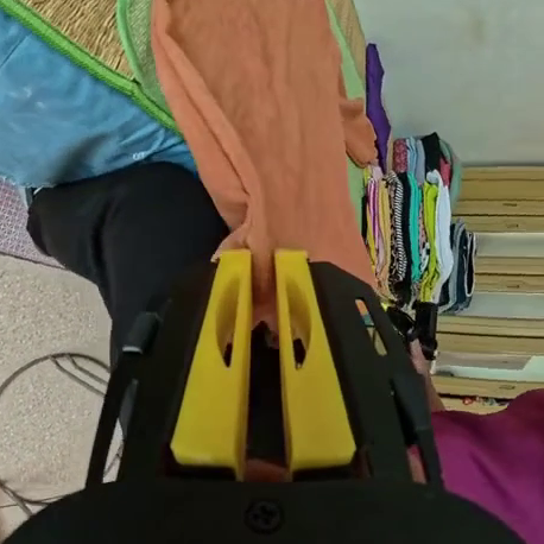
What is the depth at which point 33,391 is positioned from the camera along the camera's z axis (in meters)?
0.807

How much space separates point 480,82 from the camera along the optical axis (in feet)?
4.797

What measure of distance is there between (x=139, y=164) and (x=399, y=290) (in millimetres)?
1009

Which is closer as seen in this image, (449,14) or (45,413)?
(45,413)

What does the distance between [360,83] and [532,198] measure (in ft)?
5.679

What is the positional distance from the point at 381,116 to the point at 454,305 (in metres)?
1.116

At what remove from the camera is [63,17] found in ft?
0.731

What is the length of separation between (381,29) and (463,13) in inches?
15.91

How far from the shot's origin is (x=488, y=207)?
84.35 inches

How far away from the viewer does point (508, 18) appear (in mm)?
1007

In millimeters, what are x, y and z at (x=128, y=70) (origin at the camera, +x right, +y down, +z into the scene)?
(-155, -218, 302)

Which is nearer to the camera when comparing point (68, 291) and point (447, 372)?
point (68, 291)

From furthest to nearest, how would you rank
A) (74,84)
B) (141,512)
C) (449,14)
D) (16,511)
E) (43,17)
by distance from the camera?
1. (449,14)
2. (16,511)
3. (74,84)
4. (43,17)
5. (141,512)

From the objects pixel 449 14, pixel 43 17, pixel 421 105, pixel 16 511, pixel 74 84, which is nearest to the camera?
pixel 43 17

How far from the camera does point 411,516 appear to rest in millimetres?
47

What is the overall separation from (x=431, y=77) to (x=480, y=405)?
2084 mm

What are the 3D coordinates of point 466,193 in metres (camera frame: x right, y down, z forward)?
(1.477, -0.590, 2.245)

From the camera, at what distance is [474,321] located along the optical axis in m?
2.108

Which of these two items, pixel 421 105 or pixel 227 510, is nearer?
pixel 227 510

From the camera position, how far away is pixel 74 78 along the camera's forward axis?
10.46 inches

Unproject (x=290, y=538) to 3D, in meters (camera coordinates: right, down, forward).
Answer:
(0.003, 0.044, 0.045)

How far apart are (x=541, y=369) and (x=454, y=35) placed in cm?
212.9

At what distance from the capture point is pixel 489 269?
2108mm
